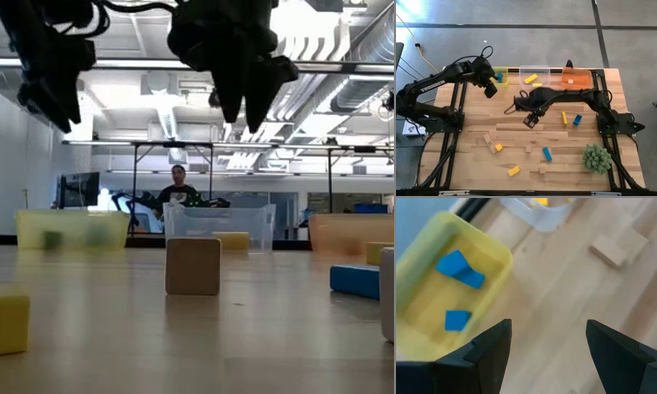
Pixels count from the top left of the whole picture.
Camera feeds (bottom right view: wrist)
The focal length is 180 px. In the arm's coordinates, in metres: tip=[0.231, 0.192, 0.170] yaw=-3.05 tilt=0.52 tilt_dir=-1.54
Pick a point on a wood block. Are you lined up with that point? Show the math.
Wood block: at (612, 249)
Spot straight below the gripper: (539, 328)
Gap right in the image ~ 0.127 m
Gap up in the image ~ 0.133 m
Image right, in the arm's axes = (cos(yaw), sin(yaw)) = (cos(-3.05), sin(-3.05)) = (-0.996, -0.091)
Image up, in the arm's axes = (-sin(yaw), cos(yaw)) = (0.091, -0.996)
Move = gap right * image right + gap up * image up = 0.127 * (-0.996, -0.091) + 0.133 * (0.091, -0.996) = (-0.114, -0.144) m
New position = tip + move = (0.231, 0.192) + (-0.114, -0.144) = (0.117, 0.048) m
Length of the move = sqrt((-0.114)**2 + (-0.144)**2) = 0.184 m
Lined up (within 0.02 m)? 0.184 >= 0.02, so no
